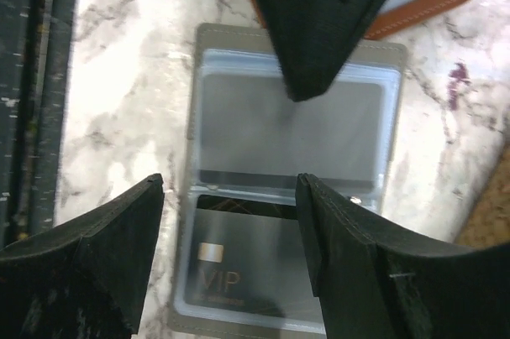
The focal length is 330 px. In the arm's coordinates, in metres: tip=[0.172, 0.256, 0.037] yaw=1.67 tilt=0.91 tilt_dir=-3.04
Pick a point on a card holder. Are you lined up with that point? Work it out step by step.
Card holder: at (253, 138)
Going straight down, the gripper lands at: (232, 180)
Offset right in the image ~ 0.010 m
Offset up in the image ~ 0.021 m
Image right, in the arm's axes = (cos(yaw), sin(yaw)) = (cos(1.67), sin(1.67)) = (-0.099, 0.995)
Image up, in the arm's axes = (-sin(yaw), cos(yaw)) = (-0.995, -0.099)
Move = offset right * image right + offset up * image up = 0.010 * (-0.099, 0.995) + 0.021 * (-0.995, -0.099) = (-0.022, 0.008) m
Goal = tip + move = (0.172, 0.256) + (-0.022, 0.008) = (0.150, 0.264) m
Distance to move = sqrt((-0.022)**2 + 0.008**2) = 0.023 m
Lined up (within 0.02 m)? 0.023 >= 0.02, so no
